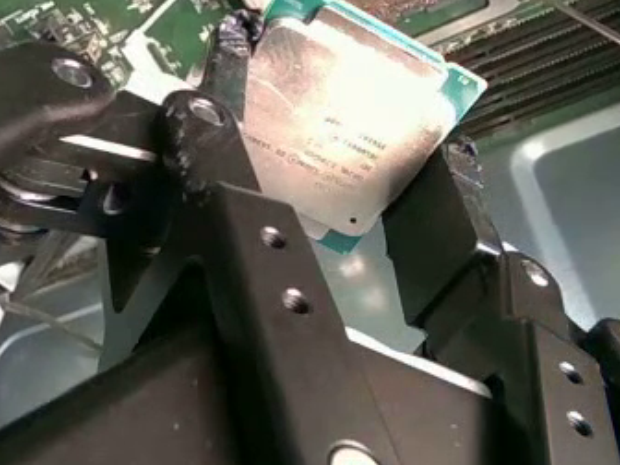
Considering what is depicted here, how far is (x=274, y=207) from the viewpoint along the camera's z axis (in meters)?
0.10

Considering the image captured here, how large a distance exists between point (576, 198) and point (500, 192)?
2.6 cm

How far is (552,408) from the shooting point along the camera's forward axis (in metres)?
0.09

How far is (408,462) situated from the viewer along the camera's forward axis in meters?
0.08

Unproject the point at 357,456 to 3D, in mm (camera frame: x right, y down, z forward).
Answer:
(4, 20, 68)

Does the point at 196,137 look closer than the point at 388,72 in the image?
Yes

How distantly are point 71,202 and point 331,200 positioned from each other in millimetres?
60

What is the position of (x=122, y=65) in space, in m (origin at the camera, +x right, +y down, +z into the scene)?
(-0.068, -0.061, 0.258)

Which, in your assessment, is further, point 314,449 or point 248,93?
point 248,93

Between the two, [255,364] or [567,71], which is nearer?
[255,364]

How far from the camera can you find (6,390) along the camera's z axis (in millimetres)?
317

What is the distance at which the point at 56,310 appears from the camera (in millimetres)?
335

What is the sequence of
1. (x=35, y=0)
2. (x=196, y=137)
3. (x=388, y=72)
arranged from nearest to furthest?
(x=196, y=137) < (x=388, y=72) < (x=35, y=0)

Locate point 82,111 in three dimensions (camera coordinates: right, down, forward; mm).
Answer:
(-33, -17, 102)

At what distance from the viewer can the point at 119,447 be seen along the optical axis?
6.4 centimetres

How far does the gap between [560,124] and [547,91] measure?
17 mm

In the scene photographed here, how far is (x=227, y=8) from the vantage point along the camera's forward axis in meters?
0.24

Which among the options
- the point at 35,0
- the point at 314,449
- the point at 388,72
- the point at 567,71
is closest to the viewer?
the point at 314,449

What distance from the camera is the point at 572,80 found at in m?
0.26

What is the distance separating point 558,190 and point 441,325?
0.16 m

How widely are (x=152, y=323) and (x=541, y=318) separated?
56 millimetres

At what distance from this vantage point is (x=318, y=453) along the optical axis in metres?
0.07

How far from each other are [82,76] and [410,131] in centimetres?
6.8
